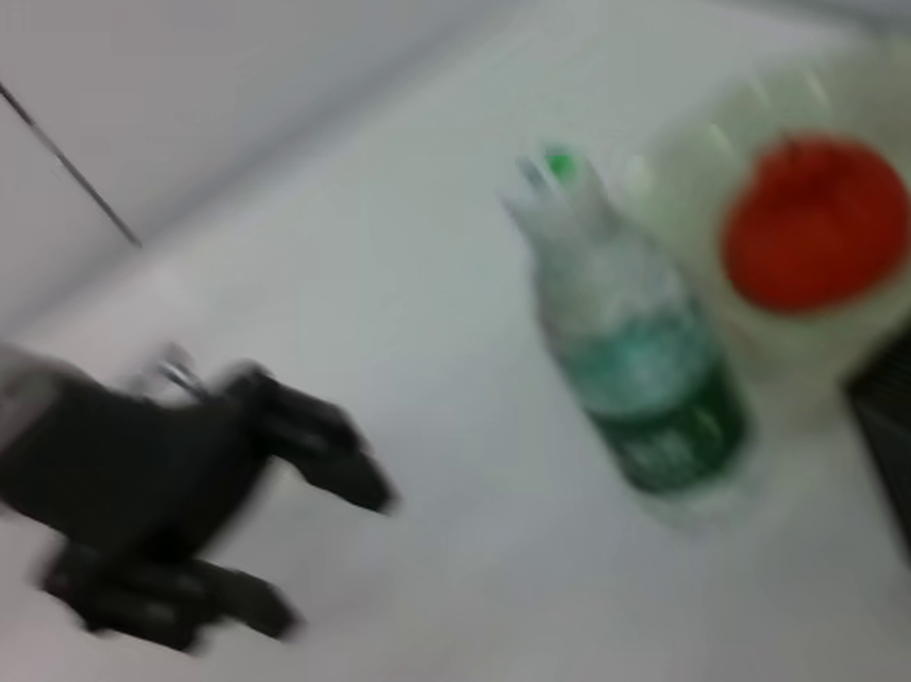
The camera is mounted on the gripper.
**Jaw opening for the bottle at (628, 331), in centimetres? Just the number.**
5.6

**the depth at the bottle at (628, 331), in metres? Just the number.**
0.411

